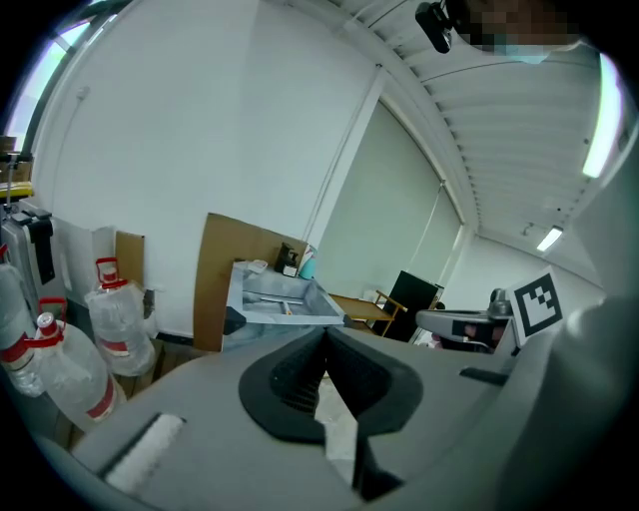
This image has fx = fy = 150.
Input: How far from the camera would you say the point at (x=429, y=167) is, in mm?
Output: 1689
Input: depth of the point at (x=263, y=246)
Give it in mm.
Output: 842
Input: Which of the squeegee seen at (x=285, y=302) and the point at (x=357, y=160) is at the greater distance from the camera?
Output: point at (x=357, y=160)
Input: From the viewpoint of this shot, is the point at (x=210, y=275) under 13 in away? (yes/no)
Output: no
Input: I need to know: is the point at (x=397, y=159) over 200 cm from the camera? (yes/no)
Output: no
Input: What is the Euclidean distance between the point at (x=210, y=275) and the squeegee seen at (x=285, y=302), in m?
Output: 0.467
